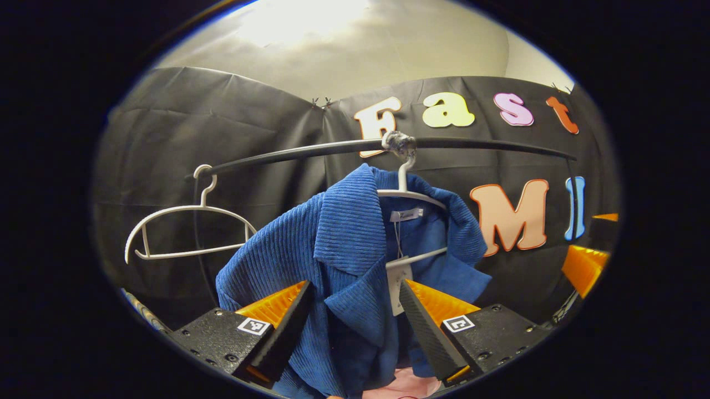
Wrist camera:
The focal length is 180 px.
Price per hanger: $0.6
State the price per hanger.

$0.6

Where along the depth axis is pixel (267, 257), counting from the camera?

Around 5.1 inches

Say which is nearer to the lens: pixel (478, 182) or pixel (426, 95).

Pixel (478, 182)

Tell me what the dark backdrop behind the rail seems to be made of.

It seems to be made of black fabric or a similar sheet material.

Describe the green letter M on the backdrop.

The letter M on the backdrop is not green but a peach-orange colour.

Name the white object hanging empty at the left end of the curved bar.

A clothes hanger

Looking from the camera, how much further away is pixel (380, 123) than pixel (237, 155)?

Around 8.3 inches

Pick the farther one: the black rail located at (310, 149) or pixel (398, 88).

Pixel (398, 88)

